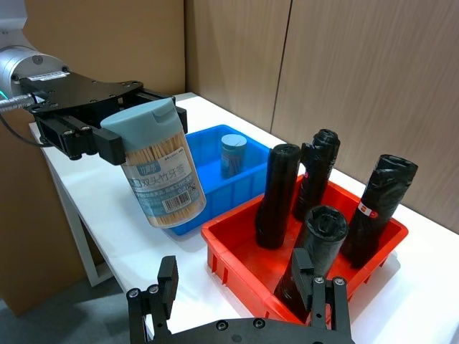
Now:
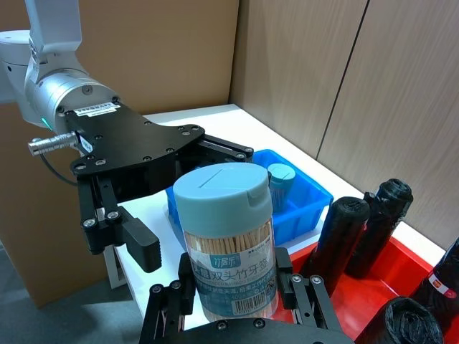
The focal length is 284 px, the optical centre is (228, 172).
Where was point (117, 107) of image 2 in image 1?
[67, 74]
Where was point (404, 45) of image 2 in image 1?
[328, 18]
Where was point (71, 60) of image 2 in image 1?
[20, 38]
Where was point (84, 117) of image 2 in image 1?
[38, 81]
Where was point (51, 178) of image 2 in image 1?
[15, 179]
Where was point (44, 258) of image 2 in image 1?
[17, 263]
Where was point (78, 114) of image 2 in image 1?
[32, 79]
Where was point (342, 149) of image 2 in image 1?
[291, 119]
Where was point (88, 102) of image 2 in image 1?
[40, 71]
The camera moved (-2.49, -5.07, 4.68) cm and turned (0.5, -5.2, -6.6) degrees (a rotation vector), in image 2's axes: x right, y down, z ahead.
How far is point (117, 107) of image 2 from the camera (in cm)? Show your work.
Match in image 1: (67, 74)
Lens distortion: small
Corrected for the turn = (67, 74) rotated by (-0.5, 5.2, 6.6) degrees = (111, 65)
Shift in y = 65 - 107 = -42 px
Pixels from centre = 65 - 172 = -107 px
Depth = (focal length * move down - pixels from centre * move ahead) / shift = (284 * (-5.07) - (-107) * 4.68) / (-42) = (-1439.88 - (-500.76)) / (-42) = -939.12 / (-42) = 22.4 cm
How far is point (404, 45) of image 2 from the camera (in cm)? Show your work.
Match in image 1: (328, 18)
Lens distortion: small
Corrected for the turn = (328, 18) rotated by (-0.5, 5.2, 6.6) degrees = (375, 30)
Shift in x = 375 - 404 = -29 px
Pixels from centre = 375 - 228 = 147 px
Depth = (focal length * move right - pixels from centre * move ahead) / shift = (284 * (-2.49) - 147 * 4.68) / (-29) = (-707.16 - 687.96) / (-29) = -1395.12 / (-29) = 48.1 cm
